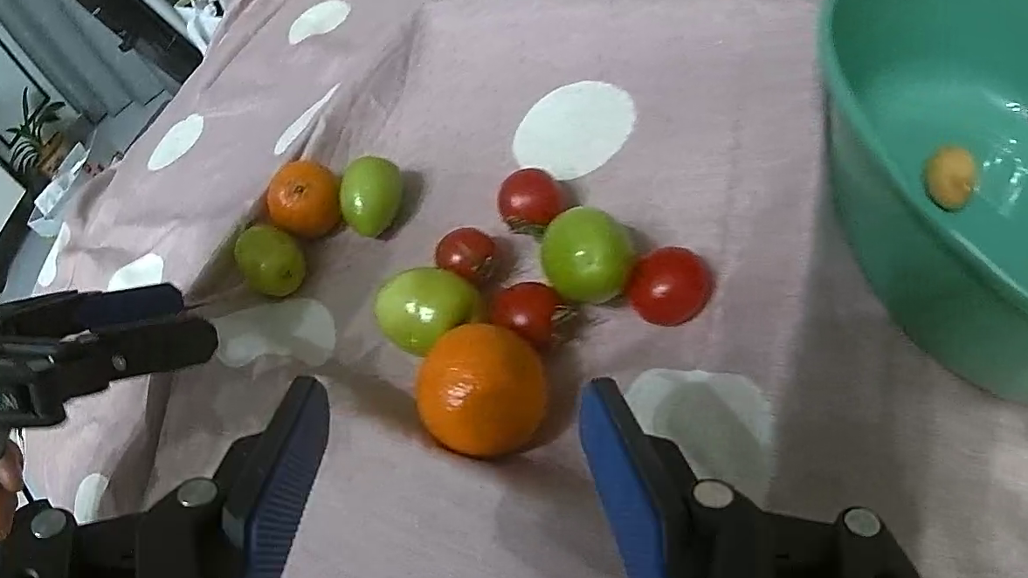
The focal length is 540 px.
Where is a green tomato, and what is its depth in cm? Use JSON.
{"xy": [423, 303], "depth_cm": 20.9}
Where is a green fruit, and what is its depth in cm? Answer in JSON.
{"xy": [588, 256], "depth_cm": 18.1}
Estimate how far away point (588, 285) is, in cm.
18.4
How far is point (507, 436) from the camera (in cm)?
16.9
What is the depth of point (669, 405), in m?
0.16
